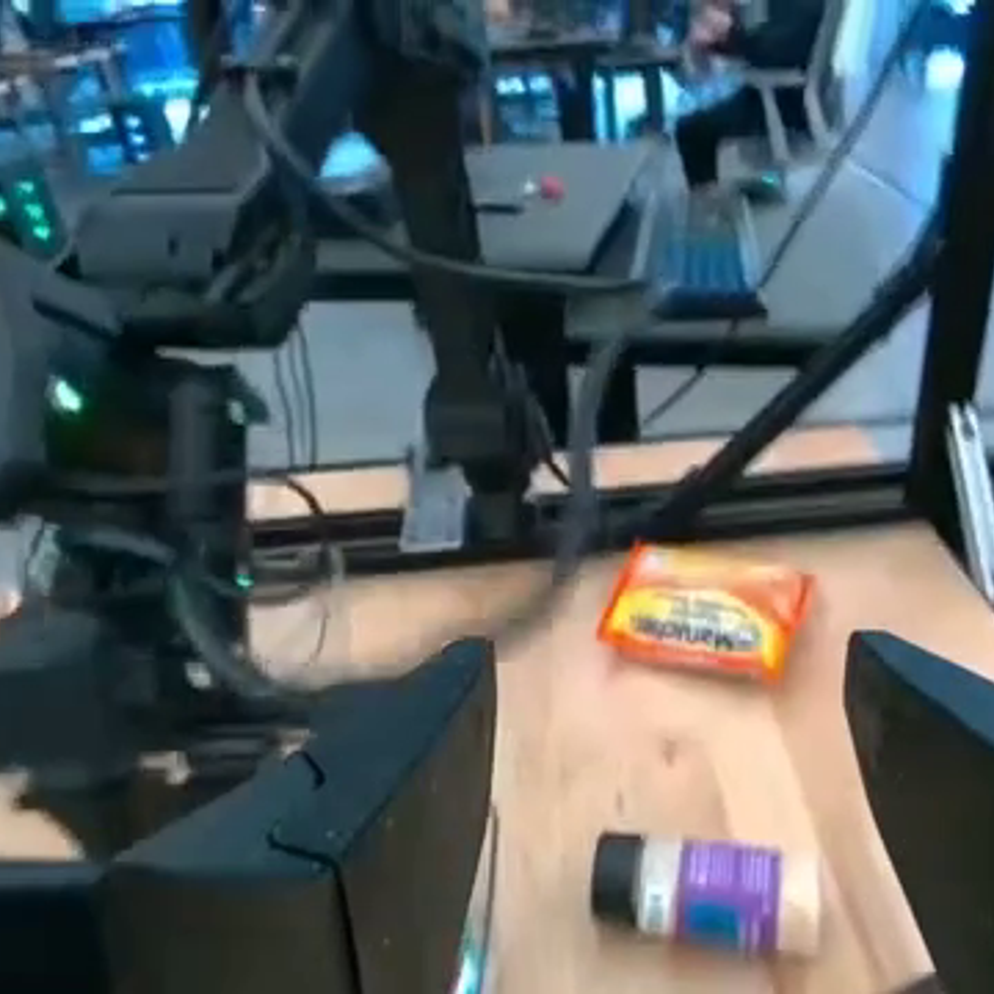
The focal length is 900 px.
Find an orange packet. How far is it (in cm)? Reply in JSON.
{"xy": [705, 611], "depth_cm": 61.5}
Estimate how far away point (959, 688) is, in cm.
8.6
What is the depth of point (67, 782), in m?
0.28
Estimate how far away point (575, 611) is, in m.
0.68
